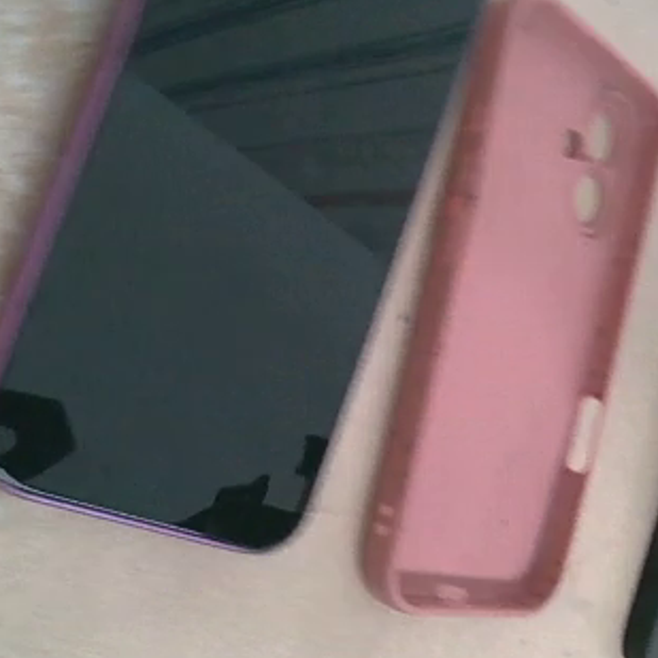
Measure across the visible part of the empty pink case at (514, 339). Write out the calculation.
Actual size ≈ 15.4 cm
Opposite edges: (450, 612), (588, 30)
Apparent size = √((588 - 450)² + (612 - 30)²) = 598 px
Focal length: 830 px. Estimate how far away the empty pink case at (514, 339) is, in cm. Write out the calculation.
Depth = focal length × actual size / apparent size = 830 × 15.4 / 598 = 21.4 cm
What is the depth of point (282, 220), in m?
0.153
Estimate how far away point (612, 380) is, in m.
0.257
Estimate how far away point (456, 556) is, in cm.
21.5
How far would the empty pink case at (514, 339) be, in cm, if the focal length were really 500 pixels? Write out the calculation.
Depth = focal length × actual size / apparent size = 500 × 15.4 / 598 = 12.9 cm
